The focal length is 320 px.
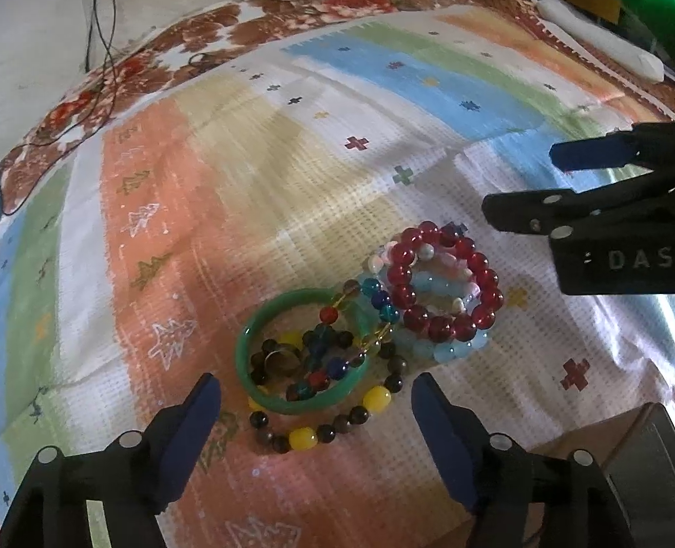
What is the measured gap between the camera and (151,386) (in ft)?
0.524

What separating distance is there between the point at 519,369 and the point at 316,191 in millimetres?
172

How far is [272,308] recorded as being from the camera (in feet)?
0.582

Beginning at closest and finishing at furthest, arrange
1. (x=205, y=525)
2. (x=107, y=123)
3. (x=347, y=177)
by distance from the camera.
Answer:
(x=205, y=525) → (x=347, y=177) → (x=107, y=123)

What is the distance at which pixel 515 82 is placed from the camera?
30.3 cm

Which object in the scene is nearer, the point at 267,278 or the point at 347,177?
the point at 267,278

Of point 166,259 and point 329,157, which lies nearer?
point 166,259

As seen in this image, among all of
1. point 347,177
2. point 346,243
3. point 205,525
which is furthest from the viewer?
point 347,177

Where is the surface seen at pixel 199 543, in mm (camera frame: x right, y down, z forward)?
(-69, 138, 106)

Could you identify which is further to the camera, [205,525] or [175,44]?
[175,44]

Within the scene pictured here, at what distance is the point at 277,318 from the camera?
0.583ft

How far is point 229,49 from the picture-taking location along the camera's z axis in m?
0.458

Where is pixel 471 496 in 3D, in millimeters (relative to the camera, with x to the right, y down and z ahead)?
(33, 51, 56)

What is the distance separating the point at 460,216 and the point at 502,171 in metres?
0.064

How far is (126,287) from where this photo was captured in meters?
0.201

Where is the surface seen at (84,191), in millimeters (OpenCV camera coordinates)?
(-301, -108, 281)

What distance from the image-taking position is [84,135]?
0.395 m

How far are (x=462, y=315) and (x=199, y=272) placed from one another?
6.50 inches

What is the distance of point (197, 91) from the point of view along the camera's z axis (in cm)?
36.8

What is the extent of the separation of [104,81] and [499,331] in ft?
2.771

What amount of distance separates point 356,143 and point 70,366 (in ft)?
0.942

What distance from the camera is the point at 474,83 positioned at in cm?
29.6

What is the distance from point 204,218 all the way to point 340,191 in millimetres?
104
